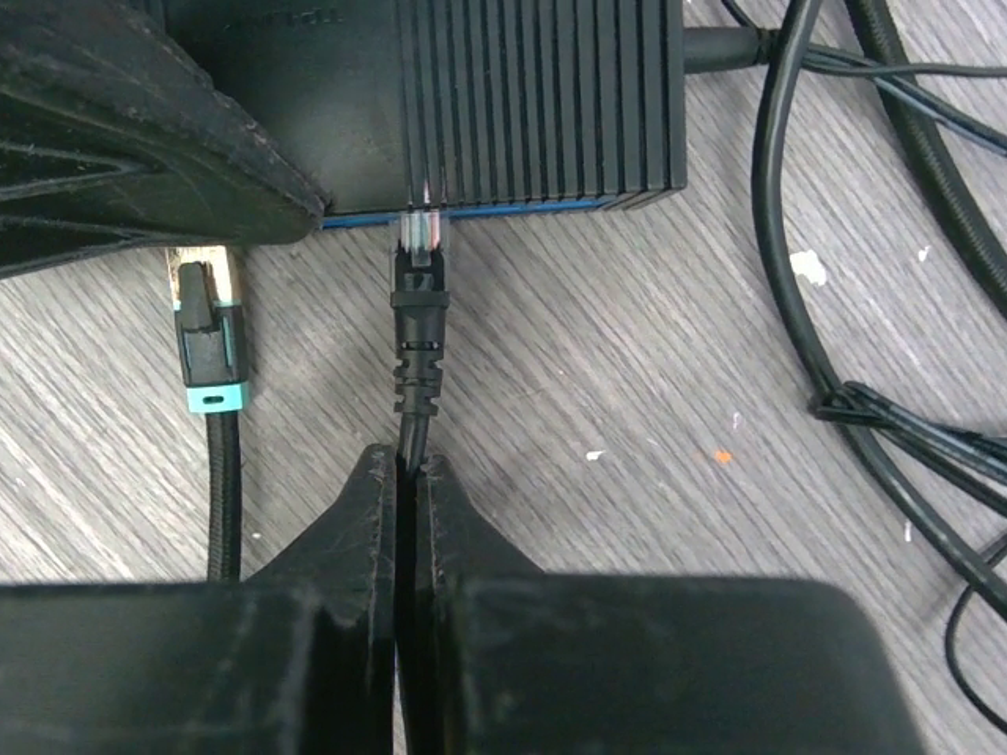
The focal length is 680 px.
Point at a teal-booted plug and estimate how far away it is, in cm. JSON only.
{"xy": [211, 318], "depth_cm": 13.4}
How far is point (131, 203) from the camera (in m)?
0.096
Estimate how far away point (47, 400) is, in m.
0.147
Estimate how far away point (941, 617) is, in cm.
16.0
